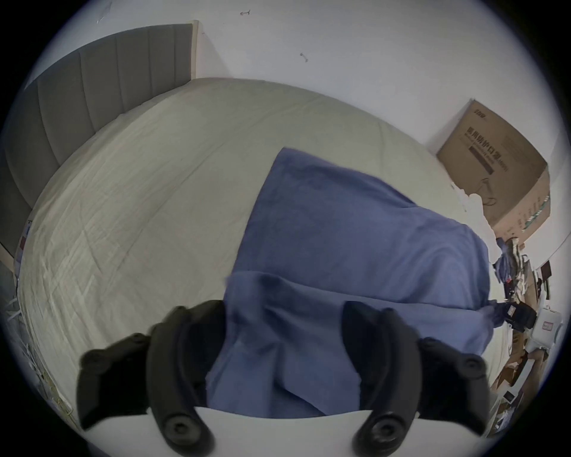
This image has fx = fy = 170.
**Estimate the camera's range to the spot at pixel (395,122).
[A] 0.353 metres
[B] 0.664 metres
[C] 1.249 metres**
B

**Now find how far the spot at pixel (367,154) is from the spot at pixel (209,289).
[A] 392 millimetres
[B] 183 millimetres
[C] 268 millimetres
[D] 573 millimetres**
A

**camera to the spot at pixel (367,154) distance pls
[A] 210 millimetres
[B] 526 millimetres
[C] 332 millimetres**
C

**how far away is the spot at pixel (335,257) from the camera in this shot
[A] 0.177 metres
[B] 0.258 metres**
A

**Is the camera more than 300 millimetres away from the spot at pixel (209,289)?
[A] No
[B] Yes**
A

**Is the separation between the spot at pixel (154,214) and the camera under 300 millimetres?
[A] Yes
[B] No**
A

